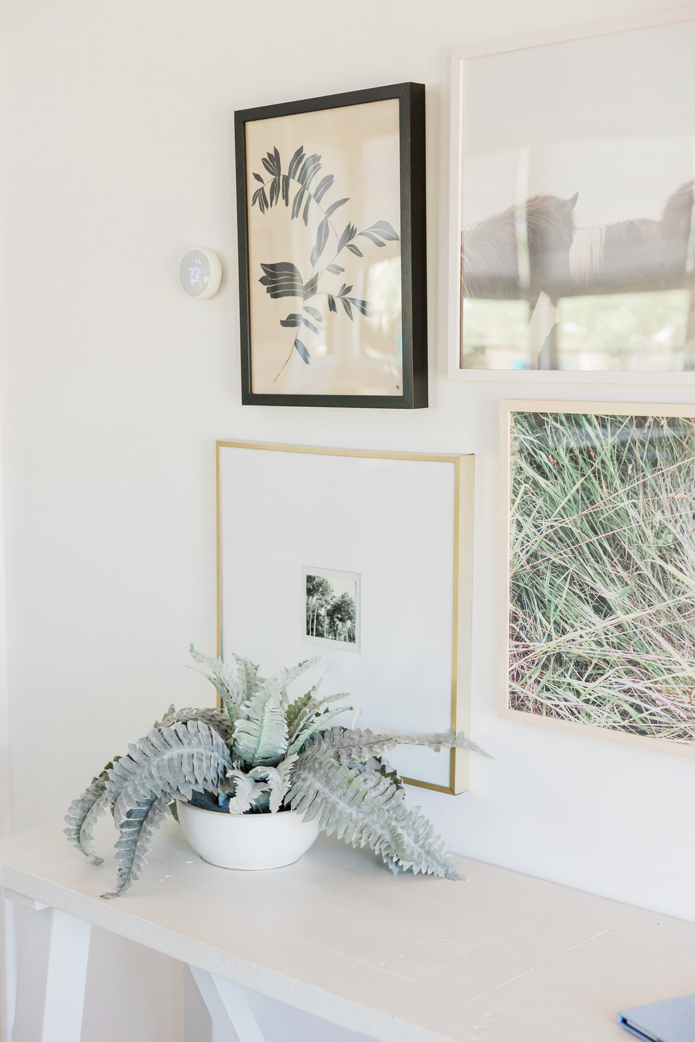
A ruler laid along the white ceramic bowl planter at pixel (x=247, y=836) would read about 0.2 m.
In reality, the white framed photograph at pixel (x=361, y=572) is 0.4 m wide.
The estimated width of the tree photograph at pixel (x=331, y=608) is 0.1 m.
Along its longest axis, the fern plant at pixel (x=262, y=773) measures 0.6 m.
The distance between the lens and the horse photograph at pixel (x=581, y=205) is 2.0 m.
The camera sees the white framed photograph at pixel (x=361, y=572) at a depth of 2.3 m.
